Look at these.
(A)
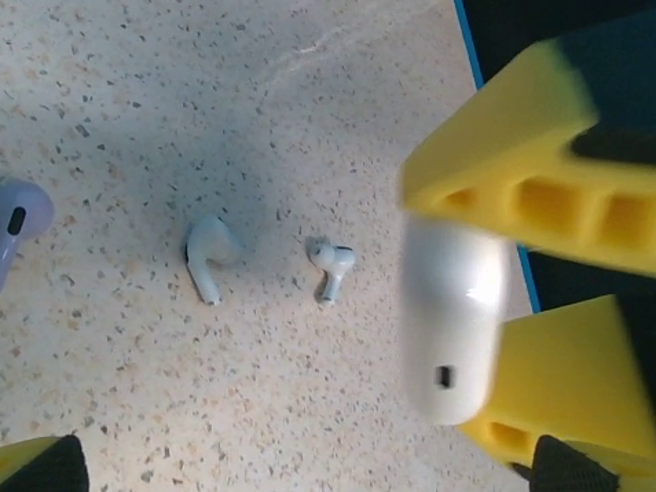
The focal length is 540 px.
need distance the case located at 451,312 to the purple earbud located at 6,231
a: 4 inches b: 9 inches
a
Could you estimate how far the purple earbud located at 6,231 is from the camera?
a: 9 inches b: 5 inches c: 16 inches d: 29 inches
b
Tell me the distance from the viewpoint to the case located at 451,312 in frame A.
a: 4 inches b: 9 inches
a
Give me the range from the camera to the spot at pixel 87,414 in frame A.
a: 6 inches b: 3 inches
a
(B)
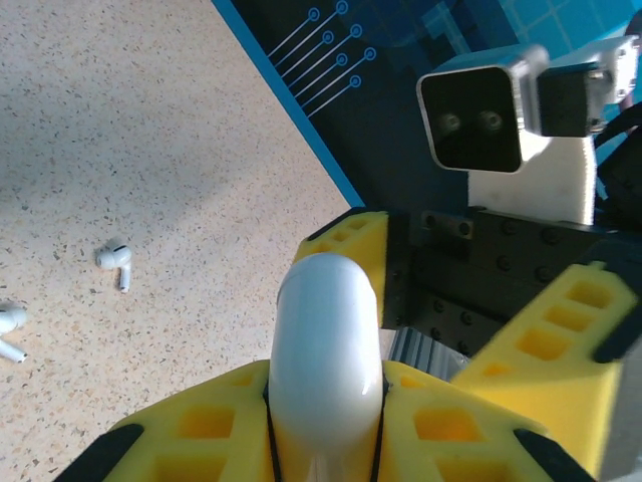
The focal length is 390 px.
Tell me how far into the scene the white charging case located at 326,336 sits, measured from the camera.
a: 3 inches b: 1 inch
a
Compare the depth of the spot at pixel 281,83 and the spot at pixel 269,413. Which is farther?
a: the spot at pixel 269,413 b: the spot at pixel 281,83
b
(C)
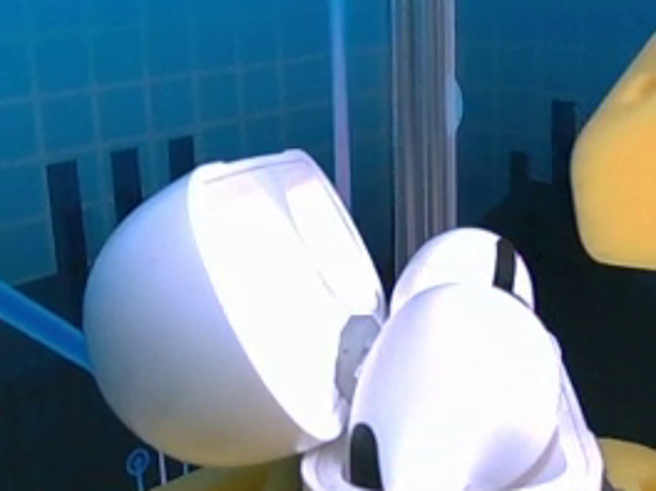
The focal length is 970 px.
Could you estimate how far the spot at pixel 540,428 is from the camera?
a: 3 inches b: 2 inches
a
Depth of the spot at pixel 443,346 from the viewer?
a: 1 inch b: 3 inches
b
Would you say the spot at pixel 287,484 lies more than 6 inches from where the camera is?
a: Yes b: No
b
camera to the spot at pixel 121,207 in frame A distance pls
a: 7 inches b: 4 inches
a
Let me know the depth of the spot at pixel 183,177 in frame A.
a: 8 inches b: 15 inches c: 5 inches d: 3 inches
a
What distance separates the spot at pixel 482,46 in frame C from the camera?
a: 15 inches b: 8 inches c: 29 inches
c
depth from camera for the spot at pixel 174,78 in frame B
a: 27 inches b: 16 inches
b
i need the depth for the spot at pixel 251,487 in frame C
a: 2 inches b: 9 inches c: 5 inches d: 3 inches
d
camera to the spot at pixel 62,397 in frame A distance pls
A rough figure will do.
6 inches.
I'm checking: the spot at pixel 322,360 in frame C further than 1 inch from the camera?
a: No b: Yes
b
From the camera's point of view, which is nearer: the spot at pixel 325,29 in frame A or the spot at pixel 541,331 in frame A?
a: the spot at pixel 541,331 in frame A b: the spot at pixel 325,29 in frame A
a
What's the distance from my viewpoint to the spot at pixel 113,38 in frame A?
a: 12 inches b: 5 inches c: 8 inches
c
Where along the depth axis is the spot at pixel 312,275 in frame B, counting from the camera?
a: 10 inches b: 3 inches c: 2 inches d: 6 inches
b
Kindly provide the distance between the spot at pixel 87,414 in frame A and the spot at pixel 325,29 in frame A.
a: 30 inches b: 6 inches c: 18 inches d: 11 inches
d
